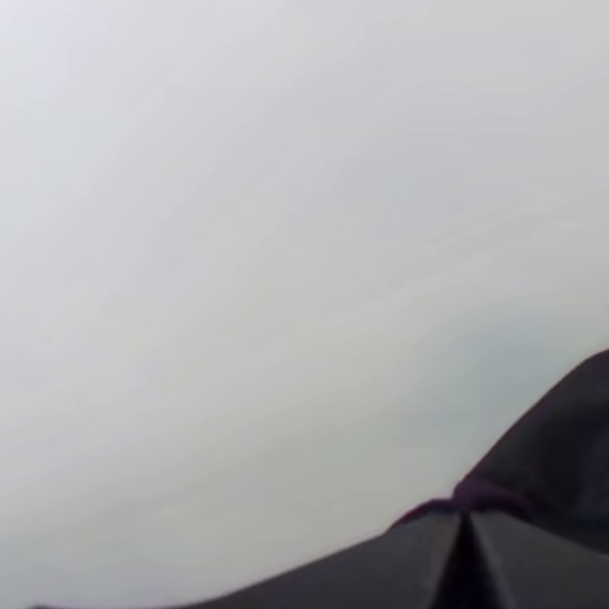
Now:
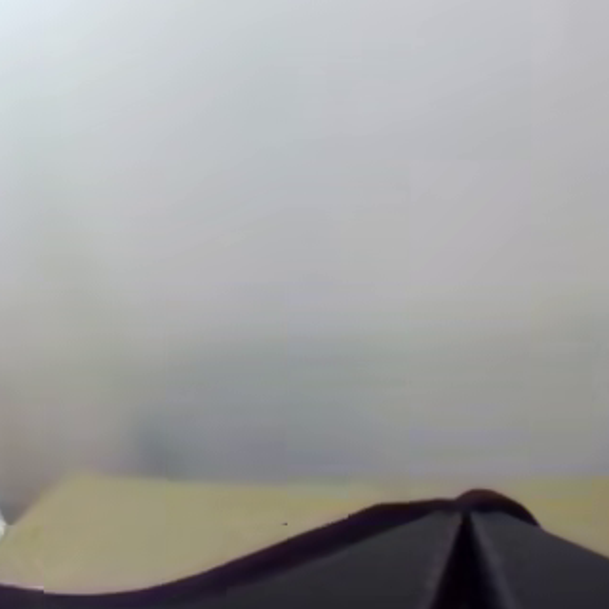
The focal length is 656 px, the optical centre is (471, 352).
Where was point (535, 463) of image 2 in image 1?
hidden
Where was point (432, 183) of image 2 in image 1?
[131, 287]
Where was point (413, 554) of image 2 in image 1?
on the gripper
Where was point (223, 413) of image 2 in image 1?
[17, 605]
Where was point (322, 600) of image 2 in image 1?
on the gripper
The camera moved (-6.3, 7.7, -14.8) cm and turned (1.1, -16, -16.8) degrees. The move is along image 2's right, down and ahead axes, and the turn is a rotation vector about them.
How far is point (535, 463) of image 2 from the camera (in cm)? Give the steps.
Match in image 1: hidden, so can't triangulate
Depth ≈ 74.2 cm
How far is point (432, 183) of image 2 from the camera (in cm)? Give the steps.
Match in image 1: (131, 287)
Lens distortion: too large to triangulate
Depth ≈ 64.4 cm
